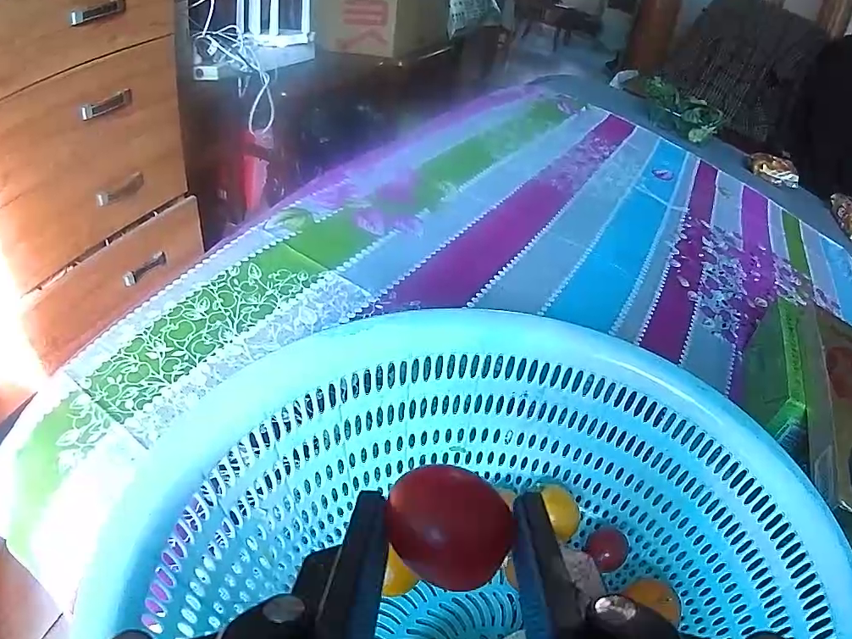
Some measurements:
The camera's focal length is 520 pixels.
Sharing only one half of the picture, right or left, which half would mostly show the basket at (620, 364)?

right

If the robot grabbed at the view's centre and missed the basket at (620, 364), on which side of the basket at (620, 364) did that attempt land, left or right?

left

